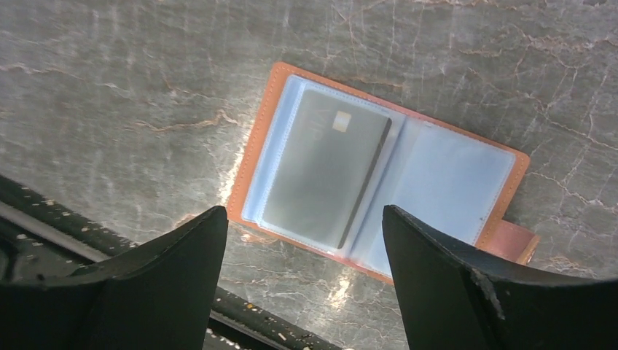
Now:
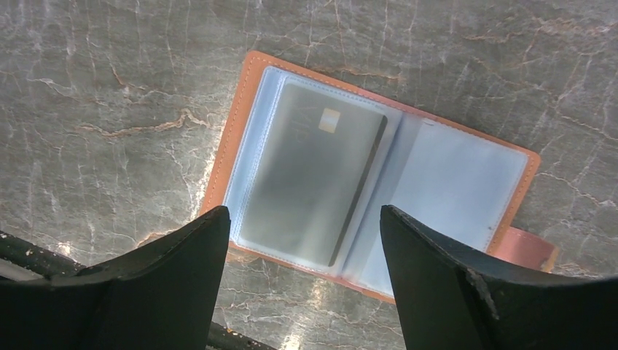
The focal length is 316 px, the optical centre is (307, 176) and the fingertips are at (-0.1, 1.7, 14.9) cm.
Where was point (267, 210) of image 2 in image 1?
[287, 197]
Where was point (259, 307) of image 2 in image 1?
[276, 284]
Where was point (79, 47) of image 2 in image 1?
[137, 58]
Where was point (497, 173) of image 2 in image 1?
[487, 170]
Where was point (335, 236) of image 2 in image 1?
[344, 222]
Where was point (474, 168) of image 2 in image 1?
[467, 166]
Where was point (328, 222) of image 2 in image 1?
[338, 210]
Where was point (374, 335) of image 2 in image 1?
[378, 314]
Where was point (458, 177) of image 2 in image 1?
[454, 173]
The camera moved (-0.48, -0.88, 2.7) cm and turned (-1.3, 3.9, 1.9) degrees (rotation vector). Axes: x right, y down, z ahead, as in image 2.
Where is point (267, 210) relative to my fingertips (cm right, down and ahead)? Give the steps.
In image 1: (287, 197)
Lens distortion: small
Corrected for the turn = (287, 197) rotated by (1.3, -3.9, -1.9) degrees = (266, 191)
Parallax in y = 191 - 210 = -19 px
Pixels from centre = 191 - 176 = 15 px
Depth = (focal length * move down - pixels from centre * move ahead) / parallax = (316 * (-0.88) - 15 * 2.7) / (-19) = (-278.08 - 40.5) / (-19) = -318.58 / (-19) = 16.8 cm
Right of the camera = (x - centre x) * depth / focal length = (267 - 307) * 16.8 / 316 = -2.1 cm
Down from the camera = (y - centre y) * depth / focal length = (210 - 176) * 16.8 / 316 = 1.8 cm
Offset = (right, down, depth) - fingertips = (-2.1, 1.8, 16.8) - (-0.1, 1.7, 14.9) = (-2.0, 0.1, 1.9) cm
If I closed now, would that point be between the fingertips? maybe
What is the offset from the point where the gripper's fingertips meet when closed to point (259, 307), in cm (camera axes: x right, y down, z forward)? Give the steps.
In image 1: (276, 284)
Lens distortion: small
Corrected for the turn = (276, 284) rotated by (1.3, -3.9, -1.9) degrees = (258, 278)
Parallax in y = 278 - 307 = -29 px
Pixels from centre = 278 - 176 = 102 px
Depth = (focal length * move down - pixels from centre * move ahead) / parallax = (316 * (-0.88) - 102 * 2.7) / (-29) = (-278.08 - 275.4) / (-29) = -553.48 / (-29) = 19.1 cm
Right of the camera = (x - centre x) * depth / focal length = (259 - 307) * 19.1 / 316 = -2.9 cm
Down from the camera = (y - centre y) * depth / focal length = (307 - 176) * 19.1 / 316 = 7.9 cm
Offset = (right, down, depth) - fingertips = (-2.9, 7.9, 19.1) - (-0.1, 1.7, 14.9) = (-2.8, 6.2, 4.2) cm
If I closed now, would that point be between the fingertips? no
